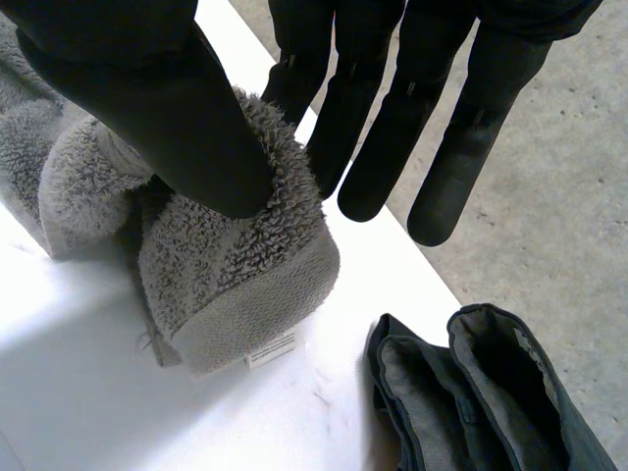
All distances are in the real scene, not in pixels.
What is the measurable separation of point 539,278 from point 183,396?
1.721 ft

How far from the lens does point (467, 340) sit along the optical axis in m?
0.264

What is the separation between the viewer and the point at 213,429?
0.670 feet

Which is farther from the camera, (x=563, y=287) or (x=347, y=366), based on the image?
(x=563, y=287)

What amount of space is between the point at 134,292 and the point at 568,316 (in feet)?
1.885

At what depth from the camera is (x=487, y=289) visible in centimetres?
58.7

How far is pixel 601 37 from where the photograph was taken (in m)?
0.454

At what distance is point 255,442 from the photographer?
8.51 inches

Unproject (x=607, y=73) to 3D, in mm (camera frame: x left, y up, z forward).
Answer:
(-357, 191, 459)

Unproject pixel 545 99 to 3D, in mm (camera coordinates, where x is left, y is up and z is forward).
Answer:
(-303, 172, 495)

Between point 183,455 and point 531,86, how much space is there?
0.556 metres

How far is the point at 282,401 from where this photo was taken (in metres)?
0.245

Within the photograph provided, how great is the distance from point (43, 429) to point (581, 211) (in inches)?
23.34

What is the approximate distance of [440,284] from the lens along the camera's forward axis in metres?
0.591

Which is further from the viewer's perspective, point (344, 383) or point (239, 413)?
point (344, 383)

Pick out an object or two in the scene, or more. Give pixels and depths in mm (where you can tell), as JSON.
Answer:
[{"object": "dark blue garment", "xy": [471, 393], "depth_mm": 232}, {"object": "white label", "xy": [270, 349]}]

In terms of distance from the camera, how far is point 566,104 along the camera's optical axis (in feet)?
1.594

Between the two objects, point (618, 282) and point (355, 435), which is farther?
point (618, 282)
